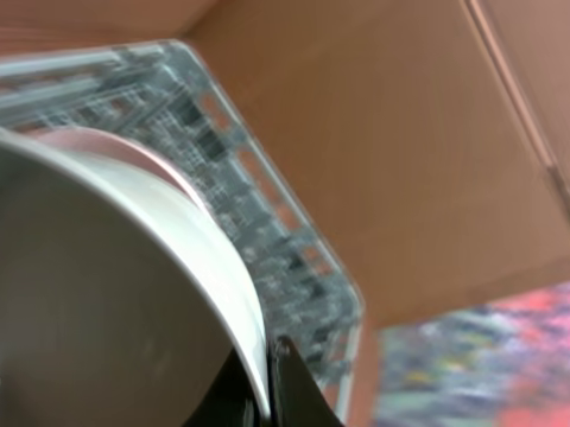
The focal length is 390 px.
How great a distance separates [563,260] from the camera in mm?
711

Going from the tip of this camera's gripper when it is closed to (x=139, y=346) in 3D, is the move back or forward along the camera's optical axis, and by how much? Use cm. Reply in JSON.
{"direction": "forward", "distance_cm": 3.1}

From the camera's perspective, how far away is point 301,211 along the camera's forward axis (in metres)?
0.574

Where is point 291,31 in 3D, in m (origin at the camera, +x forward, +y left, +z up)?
(0.715, -0.011, 0.338)

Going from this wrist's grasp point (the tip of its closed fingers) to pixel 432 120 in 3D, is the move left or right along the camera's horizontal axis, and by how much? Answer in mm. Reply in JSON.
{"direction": "right", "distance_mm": 267}

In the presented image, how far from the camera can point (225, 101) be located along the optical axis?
20.86 inches

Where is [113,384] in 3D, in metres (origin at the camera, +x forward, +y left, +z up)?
(0.128, 0.059, -0.059)

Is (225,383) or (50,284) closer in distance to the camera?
(225,383)

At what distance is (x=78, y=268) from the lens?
0.121m

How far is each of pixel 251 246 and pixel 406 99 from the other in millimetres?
385

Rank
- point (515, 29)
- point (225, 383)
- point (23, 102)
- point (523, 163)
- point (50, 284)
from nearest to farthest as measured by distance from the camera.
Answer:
point (225, 383), point (50, 284), point (23, 102), point (515, 29), point (523, 163)

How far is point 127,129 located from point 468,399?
860mm

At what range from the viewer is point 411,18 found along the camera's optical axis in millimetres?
654

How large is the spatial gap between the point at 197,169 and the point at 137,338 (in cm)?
46.3

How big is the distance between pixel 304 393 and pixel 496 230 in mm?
768

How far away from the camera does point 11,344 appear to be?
12.5 centimetres

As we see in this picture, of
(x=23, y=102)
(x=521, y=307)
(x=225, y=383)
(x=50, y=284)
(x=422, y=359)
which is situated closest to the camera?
(x=225, y=383)

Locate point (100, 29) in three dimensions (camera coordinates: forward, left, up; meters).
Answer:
(0.531, 0.262, 0.262)

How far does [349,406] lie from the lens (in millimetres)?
649

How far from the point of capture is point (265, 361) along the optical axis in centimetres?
7.6

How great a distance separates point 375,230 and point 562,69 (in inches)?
15.76

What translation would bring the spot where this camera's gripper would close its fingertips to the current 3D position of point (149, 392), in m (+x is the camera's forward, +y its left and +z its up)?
(0.032, 0.040, -0.026)

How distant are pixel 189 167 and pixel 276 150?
268 millimetres

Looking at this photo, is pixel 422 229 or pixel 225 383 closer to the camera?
pixel 225 383

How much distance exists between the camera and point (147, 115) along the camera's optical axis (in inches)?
20.72

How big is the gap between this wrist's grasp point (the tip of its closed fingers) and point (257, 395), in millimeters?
29
